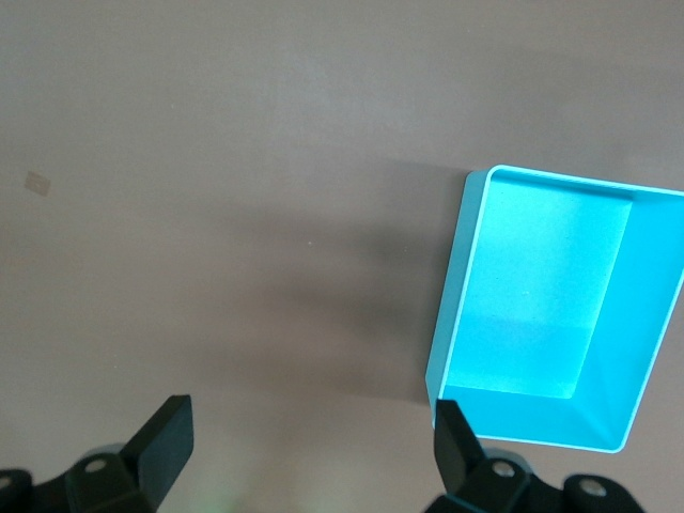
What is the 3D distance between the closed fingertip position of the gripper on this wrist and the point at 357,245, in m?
0.388

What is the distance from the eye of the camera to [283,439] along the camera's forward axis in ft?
2.005

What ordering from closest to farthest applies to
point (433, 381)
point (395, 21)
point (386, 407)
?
1. point (395, 21)
2. point (433, 381)
3. point (386, 407)

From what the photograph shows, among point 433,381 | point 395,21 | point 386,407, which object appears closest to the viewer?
point 395,21

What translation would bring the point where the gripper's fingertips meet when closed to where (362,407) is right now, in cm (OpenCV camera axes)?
(3.7, 15.7, 43.5)

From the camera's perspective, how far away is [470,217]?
18.75 inches

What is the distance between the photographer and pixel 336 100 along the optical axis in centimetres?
50.2

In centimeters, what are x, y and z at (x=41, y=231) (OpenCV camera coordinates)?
(-39.7, -3.5, 53.6)

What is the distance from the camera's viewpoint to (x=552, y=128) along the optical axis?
0.511 metres

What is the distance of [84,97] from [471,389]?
0.636m

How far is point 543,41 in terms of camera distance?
0.488 meters

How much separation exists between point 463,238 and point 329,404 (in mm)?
304

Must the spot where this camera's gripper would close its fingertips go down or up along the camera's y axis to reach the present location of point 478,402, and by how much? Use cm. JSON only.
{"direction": "down", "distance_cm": 13.8}

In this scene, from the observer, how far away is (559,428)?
1.748 ft

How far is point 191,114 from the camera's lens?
19.82 inches

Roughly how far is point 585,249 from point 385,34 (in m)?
0.375

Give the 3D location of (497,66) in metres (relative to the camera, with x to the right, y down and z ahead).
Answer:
(0.184, -0.230, 0.494)

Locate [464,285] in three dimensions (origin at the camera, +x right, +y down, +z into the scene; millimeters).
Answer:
(134, 31, 463)

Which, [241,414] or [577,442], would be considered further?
[241,414]

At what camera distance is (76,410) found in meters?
0.598

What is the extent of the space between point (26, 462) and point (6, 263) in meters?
0.310

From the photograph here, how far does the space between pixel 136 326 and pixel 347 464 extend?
36.9cm

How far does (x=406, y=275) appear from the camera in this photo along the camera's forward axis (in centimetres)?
55.3

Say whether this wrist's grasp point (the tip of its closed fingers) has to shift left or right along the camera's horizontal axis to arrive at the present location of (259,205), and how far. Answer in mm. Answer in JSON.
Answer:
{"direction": "left", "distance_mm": 99}

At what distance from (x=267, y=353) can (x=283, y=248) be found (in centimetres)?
15.2

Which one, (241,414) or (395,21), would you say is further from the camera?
(241,414)

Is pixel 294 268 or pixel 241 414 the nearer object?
pixel 294 268
